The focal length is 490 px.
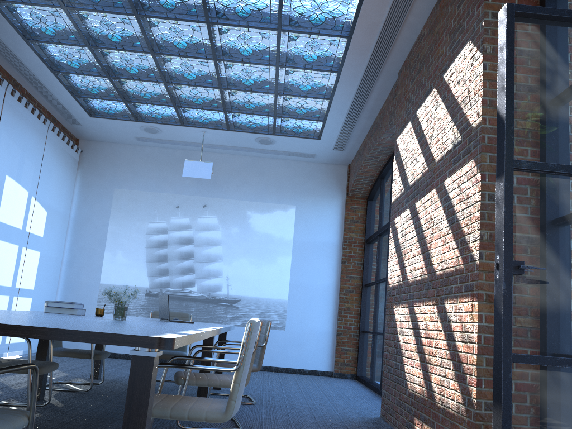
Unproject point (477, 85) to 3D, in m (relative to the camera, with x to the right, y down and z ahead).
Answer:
(1.34, -1.05, 3.48)

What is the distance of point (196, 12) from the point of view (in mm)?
5175

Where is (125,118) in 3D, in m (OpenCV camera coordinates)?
(-2.67, -1.94, 8.26)

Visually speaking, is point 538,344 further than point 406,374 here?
No

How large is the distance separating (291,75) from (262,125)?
179cm

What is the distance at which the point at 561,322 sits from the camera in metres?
2.08

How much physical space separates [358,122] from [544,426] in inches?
240

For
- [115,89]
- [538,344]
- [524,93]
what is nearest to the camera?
[538,344]

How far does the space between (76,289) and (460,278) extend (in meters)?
7.54

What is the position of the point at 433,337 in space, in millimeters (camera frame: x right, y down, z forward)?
(1161, 808, 3888)

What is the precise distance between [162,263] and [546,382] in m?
7.89

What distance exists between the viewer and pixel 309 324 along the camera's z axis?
29.9 feet

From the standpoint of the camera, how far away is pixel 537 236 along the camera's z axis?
214 cm

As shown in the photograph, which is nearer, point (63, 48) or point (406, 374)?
point (406, 374)

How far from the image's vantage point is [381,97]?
668cm

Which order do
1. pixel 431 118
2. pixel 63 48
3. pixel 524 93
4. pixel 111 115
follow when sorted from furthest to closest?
pixel 111 115
pixel 63 48
pixel 431 118
pixel 524 93

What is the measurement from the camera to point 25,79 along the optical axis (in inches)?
279

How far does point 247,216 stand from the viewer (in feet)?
30.8

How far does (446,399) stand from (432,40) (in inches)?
127

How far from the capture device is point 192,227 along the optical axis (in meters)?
9.32

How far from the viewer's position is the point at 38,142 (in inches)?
306

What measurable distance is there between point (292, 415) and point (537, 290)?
3.44 m

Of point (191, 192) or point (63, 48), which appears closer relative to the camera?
point (63, 48)
